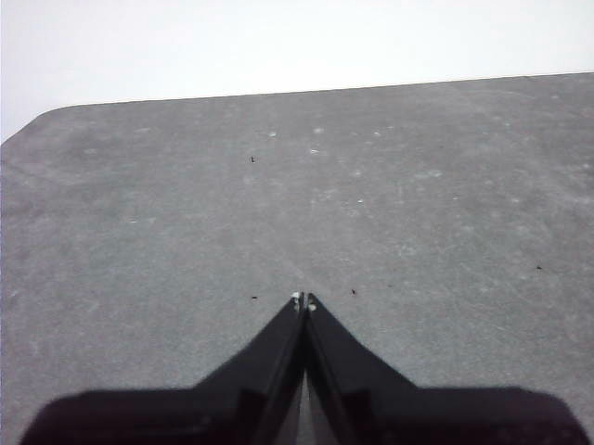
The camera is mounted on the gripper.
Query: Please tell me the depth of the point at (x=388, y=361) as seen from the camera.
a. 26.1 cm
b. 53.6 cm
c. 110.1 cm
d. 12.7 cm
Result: a.
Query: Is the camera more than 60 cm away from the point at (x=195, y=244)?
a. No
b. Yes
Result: a.
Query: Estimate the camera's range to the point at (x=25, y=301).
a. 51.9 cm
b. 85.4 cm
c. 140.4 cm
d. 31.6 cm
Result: d.
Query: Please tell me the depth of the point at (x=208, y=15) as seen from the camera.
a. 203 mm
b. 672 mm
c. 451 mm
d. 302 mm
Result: b.
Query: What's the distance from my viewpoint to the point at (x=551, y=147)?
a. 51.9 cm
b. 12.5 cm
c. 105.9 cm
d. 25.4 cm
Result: a.
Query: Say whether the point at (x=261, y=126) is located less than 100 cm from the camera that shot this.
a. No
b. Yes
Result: b.
